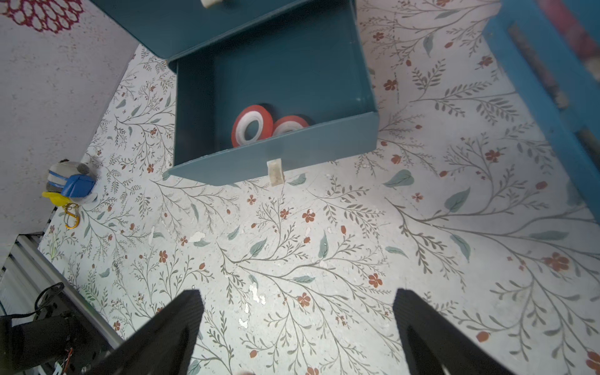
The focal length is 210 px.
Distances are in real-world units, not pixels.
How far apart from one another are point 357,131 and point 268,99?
0.129 m

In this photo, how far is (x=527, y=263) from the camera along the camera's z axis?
20.3 cm

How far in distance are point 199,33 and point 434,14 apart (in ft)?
1.026

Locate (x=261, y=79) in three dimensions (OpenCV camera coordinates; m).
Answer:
(-0.043, -0.117, 0.253)

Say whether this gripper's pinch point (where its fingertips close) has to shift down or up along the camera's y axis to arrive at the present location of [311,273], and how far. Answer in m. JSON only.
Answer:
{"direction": "down", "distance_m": 0.056}

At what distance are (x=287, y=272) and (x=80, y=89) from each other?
682 mm

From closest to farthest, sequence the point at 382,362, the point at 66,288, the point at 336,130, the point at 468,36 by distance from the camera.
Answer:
the point at 336,130
the point at 382,362
the point at 468,36
the point at 66,288

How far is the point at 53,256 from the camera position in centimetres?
44.3

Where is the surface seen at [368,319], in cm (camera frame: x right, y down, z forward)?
(8.0, 14.2, 23.6)

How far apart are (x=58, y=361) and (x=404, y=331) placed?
1.757ft

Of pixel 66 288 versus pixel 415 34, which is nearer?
pixel 415 34

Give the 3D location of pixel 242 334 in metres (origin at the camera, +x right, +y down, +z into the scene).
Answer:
(-0.073, 0.186, 0.278)

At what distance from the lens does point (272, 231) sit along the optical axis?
298 millimetres

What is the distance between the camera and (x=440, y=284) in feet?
0.727

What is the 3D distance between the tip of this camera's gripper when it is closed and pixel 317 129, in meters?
0.106

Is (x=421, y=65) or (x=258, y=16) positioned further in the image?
(x=421, y=65)

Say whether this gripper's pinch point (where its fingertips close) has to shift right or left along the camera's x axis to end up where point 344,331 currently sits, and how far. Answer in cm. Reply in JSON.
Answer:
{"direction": "right", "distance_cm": 5.3}

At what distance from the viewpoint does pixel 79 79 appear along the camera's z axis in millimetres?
525

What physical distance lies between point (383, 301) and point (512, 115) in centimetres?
24.2

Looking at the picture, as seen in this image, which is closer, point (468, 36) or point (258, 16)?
point (258, 16)

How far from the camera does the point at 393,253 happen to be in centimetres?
24.3

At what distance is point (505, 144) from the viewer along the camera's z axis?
23.1 centimetres

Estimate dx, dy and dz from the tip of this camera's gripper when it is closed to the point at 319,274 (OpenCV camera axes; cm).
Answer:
(2.7, 5.6, 16.9)

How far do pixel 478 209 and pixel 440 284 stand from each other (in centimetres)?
8.5

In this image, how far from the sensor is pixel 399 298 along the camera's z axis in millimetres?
100

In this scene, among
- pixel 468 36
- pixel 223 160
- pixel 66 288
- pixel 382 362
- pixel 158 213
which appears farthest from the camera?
pixel 66 288

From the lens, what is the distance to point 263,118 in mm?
227
